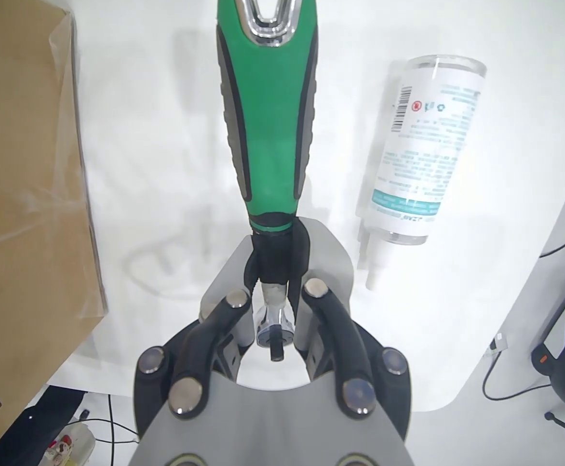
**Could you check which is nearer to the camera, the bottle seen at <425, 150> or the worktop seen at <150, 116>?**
The nearer one is the bottle.

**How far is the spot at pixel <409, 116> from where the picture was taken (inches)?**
I'd estimate 4.4 inches.

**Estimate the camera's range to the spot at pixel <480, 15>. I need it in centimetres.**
Its depth is about 11.2 centimetres.

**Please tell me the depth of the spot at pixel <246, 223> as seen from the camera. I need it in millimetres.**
About 174 millimetres from the camera.

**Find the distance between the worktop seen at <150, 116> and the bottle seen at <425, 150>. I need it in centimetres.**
It comes to 16.3 centimetres.

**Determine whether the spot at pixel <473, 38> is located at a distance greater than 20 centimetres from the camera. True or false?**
false

